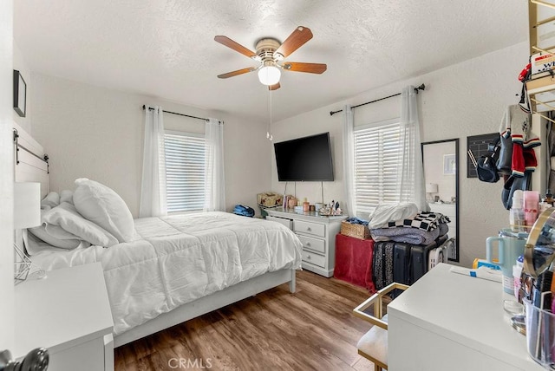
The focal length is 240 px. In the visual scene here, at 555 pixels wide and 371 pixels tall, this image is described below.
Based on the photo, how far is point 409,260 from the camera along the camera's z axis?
240cm

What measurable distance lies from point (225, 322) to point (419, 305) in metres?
1.81

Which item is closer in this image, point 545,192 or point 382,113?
point 545,192

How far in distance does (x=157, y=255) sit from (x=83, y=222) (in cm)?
55

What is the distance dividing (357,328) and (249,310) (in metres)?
1.01

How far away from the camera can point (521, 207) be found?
1124mm

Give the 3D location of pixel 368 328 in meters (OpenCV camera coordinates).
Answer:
(0.78, 1.22, 2.03)

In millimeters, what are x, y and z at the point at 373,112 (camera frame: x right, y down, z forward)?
(1283, -981, 3178)

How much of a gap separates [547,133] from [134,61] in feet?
10.9

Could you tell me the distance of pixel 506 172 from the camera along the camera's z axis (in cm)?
163

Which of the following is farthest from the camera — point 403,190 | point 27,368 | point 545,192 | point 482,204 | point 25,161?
point 403,190

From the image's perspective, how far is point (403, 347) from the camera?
31.7 inches

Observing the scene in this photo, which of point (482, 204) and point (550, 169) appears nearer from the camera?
point (550, 169)

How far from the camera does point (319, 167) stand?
3.71 metres

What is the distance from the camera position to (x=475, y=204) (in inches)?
93.3

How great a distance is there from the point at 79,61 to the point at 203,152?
6.07 feet

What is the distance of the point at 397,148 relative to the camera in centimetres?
292

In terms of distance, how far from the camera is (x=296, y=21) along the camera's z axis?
5.98ft

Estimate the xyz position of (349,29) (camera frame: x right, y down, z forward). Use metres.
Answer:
(0.57, -1.25, 1.90)

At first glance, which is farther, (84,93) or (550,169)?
(84,93)

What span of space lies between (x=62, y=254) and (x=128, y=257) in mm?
367

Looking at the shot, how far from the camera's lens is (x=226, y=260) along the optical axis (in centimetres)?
217

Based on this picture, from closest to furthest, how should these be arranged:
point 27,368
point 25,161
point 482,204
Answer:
point 27,368
point 25,161
point 482,204
